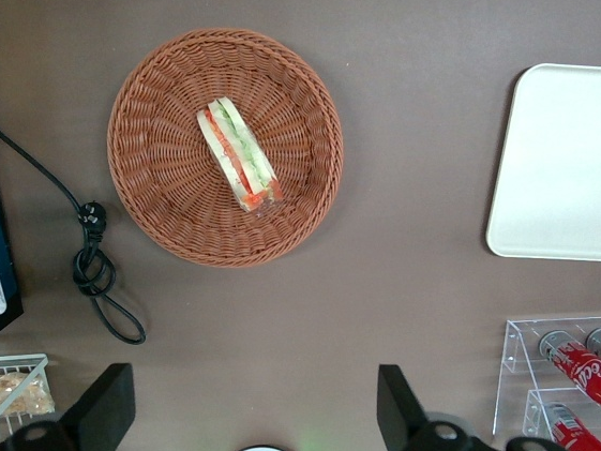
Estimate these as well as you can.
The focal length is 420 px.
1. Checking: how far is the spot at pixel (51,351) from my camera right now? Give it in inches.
25.1
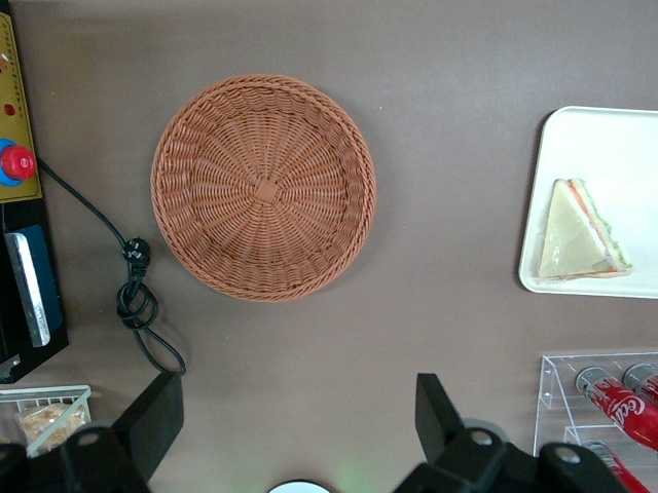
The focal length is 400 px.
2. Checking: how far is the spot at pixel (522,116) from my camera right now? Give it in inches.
21.5
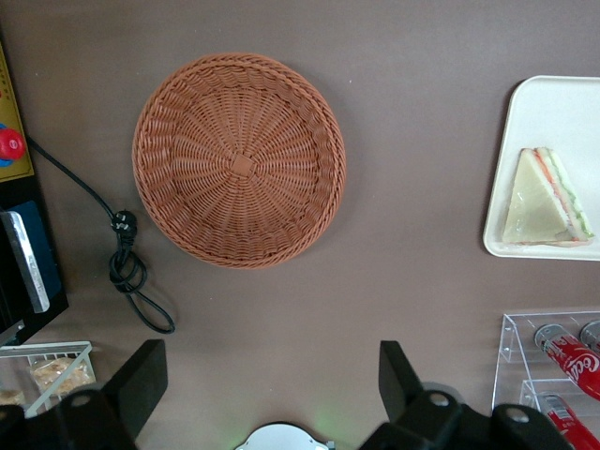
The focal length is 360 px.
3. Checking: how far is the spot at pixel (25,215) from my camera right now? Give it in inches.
20.3
